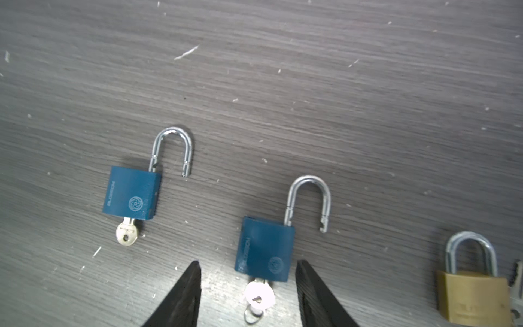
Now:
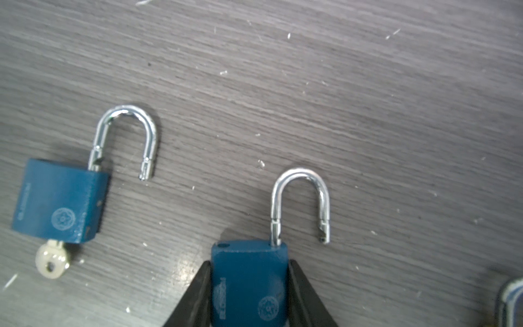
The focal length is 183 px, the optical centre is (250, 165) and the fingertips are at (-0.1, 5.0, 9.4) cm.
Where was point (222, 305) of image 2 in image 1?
[245, 255]
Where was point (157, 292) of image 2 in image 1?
[196, 255]
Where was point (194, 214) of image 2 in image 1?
[219, 199]
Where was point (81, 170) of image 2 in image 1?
[145, 172]
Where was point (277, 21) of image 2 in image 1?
[271, 61]
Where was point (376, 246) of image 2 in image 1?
[351, 215]
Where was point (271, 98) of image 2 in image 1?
[269, 115]
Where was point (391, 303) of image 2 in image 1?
[365, 256]
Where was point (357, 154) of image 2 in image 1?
[333, 150]
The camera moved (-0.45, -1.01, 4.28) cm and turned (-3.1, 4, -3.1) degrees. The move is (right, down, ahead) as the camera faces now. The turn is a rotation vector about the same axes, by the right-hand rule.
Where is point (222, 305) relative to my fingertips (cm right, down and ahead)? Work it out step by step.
Match in image 1: (245, 255)
Lens distortion: small
With the camera's turn undone = (245, 255) rotated by (3.1, -4, 3.1) degrees = (228, 243)
Parallax in y = 243 - 305 = -62 px
Pixels from centre = 243 - 165 = 78 px
Depth = (focal length * move down - pixels from centre * move ahead) / parallax = (183 * (-1.01) - 78 * 4.28) / (-62) = (-184.83 - 333.84) / (-62) = -518.67 / (-62) = 8.4 cm
Right of the camera: about -1.2 cm
Down from the camera: about 6.0 cm
Offset = (right, down, depth) - fingertips = (-1.2, 6.0, 8.4) - (-0.1, 5.0, 9.4) = (-1.1, 1.0, -1.0) cm
Would the fingertips close on that exact spot? yes
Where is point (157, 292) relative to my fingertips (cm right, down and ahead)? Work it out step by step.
Match in image 1: (196, 255)
Lens distortion: small
With the camera's turn undone = (196, 255) rotated by (3.1, -4, 3.1) degrees = (179, 242)
Parallax in y = 242 - 292 = -50 px
Pixels from centre = 242 - 165 = 77 px
Depth = (focal length * move down - pixels from centre * move ahead) / parallax = (183 * (-1.01) - 77 * 4.28) / (-50) = (-184.83 - 329.56) / (-50) = -514.39 / (-50) = 10.3 cm
Right of the camera: about -5.2 cm
Down from the camera: about 6.7 cm
Offset = (right, down, depth) - fingertips = (-5.2, 6.7, 10.3) - (-0.1, 5.0, 9.4) = (-5.1, 1.7, 0.9) cm
Would the fingertips close on that exact spot? no
